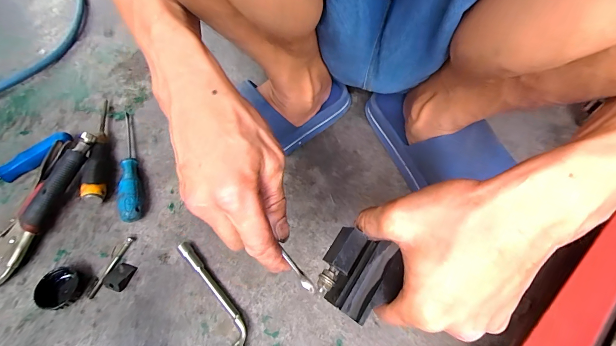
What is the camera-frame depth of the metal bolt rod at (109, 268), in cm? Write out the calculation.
Opposite edges: (133, 235), (88, 298)
True size across the view ≈ 9.3 cm
Size in the image = √((133 - 88)² + (298 - 235)²) = 77 px
Focal length ≈ 300 px
Distance from the camera = focal length · true size / size in the image = 300 · 9.3 / 77 = 36.2 cm
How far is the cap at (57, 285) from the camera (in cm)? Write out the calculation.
Opposite edges: (33, 292), (80, 292)
True size across the view ≈ 5.4 cm
Size in the image = 80 - 33 = 47 px
Distance from the camera = focal length · true size / size in the image = 300 · 5.4 / 47 = 34.5 cm
